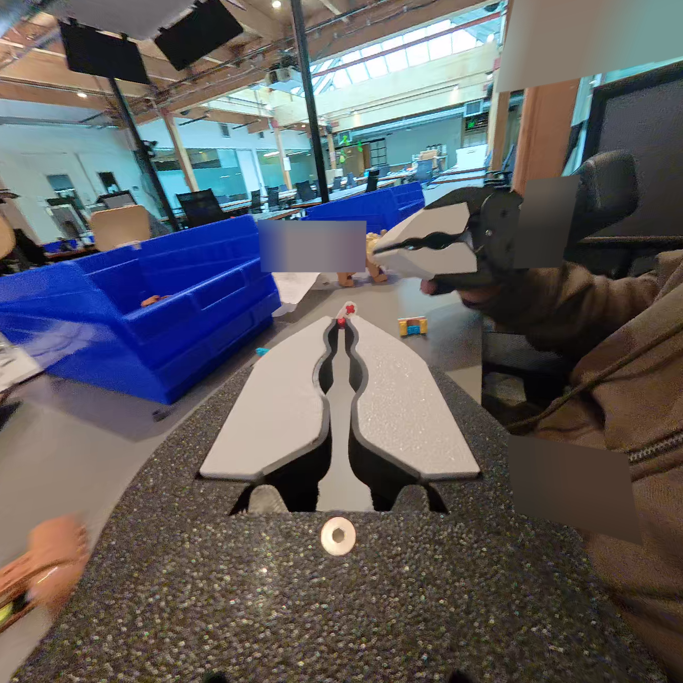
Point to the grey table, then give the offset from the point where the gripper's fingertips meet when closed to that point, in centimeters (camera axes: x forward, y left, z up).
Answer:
[369, 295], offset (33.3, -4.8, 6.7)

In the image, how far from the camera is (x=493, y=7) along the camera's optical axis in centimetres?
442.3

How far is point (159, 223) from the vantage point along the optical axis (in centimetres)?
290.1

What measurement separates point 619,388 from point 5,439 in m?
0.535

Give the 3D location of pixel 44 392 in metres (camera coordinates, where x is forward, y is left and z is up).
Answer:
(0.357, 0.369, -0.064)

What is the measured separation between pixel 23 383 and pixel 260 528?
0.531 meters

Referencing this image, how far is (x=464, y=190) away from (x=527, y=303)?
5.35 inches

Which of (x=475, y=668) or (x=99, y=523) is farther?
(x=99, y=523)

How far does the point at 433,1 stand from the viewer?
4368mm

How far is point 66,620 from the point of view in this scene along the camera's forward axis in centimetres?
4.4

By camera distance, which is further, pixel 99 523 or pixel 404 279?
pixel 404 279

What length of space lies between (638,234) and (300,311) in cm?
73.2

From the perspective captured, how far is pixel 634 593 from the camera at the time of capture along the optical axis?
0.120 meters

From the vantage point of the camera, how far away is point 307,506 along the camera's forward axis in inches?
7.26

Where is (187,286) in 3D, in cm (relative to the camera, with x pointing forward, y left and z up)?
(47.4, 25.4, 9.1)

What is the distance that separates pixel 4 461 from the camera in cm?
25.9

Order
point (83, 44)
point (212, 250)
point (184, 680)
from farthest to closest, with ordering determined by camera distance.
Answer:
1. point (83, 44)
2. point (212, 250)
3. point (184, 680)

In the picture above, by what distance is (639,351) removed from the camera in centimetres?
18.8
